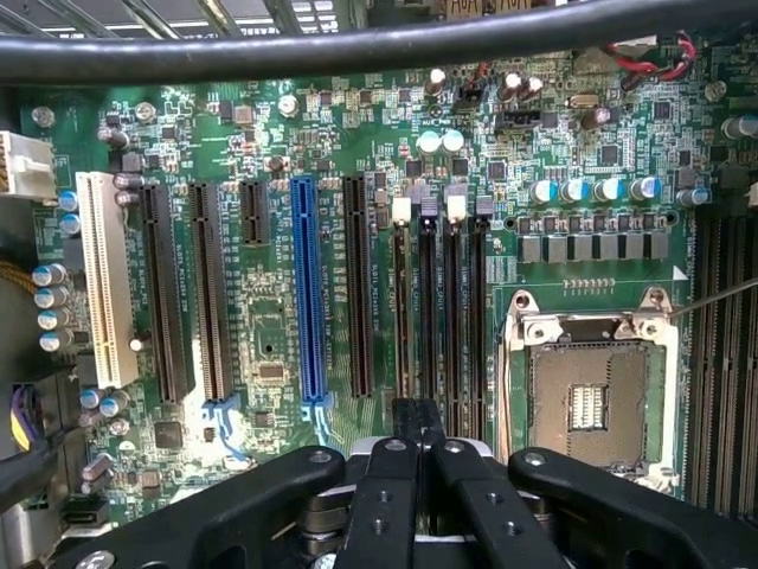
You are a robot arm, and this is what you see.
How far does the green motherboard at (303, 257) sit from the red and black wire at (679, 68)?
16.8 centimeters.
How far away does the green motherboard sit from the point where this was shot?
18.6 centimeters.
